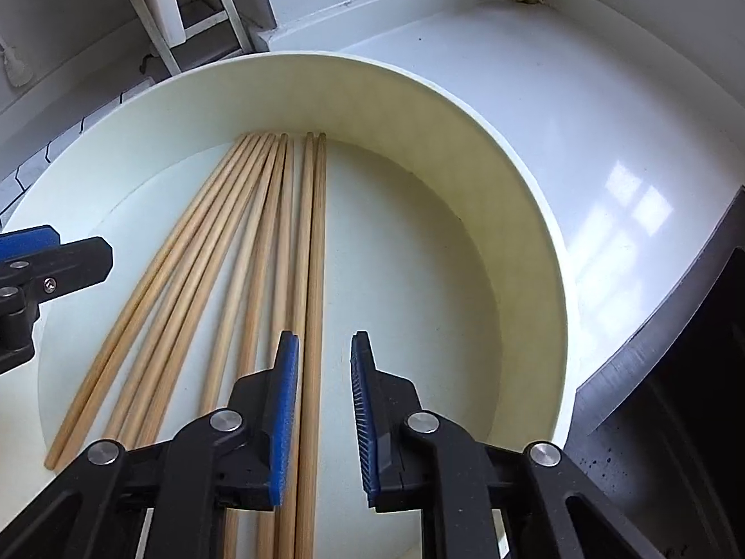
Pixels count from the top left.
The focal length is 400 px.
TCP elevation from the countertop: 64 millimeters
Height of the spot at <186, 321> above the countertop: 30 millimeters
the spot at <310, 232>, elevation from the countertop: 29 millimeters
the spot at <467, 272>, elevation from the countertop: 25 millimeters
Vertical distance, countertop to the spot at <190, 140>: 39 millimeters
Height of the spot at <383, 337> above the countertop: 25 millimeters
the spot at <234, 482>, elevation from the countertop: 120 millimeters
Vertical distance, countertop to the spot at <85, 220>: 37 millimeters
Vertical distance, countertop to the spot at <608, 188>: 0 millimeters
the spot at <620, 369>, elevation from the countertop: 0 millimeters
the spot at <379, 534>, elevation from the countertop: 26 millimeters
